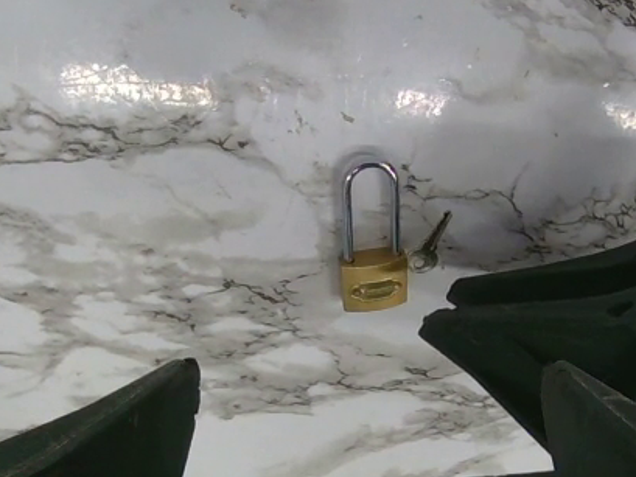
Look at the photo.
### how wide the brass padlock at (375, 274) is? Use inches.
1.0 inches

